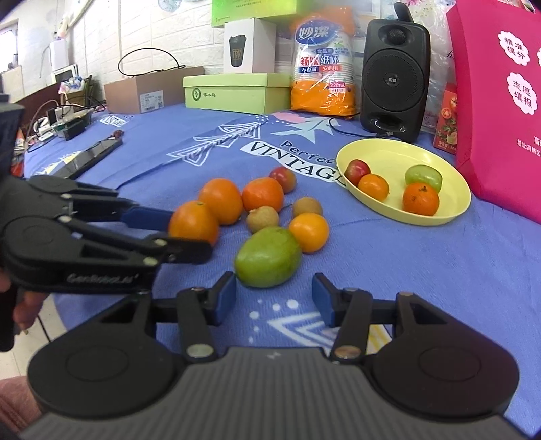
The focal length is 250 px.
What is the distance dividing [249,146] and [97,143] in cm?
36.2

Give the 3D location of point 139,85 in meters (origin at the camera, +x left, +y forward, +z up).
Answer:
(0.383, 0.578, 0.379)

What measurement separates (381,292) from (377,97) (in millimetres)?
380

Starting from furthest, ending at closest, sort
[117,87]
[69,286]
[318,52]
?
[117,87], [318,52], [69,286]

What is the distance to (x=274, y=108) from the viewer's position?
0.53m

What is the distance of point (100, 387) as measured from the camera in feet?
0.12

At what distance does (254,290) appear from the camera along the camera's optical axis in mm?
163

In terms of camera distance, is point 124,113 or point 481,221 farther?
point 124,113

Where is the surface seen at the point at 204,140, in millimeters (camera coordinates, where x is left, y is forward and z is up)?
(115, 403, 129)

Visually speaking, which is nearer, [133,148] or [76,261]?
[76,261]

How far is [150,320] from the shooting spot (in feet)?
0.24

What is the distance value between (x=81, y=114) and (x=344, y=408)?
0.95 m

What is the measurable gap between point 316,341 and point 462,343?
0.09 m

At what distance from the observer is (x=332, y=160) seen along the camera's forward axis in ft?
1.13

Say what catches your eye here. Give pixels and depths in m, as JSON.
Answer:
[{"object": "green mango", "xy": [268, 256], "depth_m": 0.154}, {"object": "phone", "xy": [91, 156], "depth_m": 0.371}]

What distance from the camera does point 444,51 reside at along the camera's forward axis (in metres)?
0.36

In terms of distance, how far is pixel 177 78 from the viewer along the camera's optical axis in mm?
668

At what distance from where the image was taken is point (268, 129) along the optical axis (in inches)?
17.76
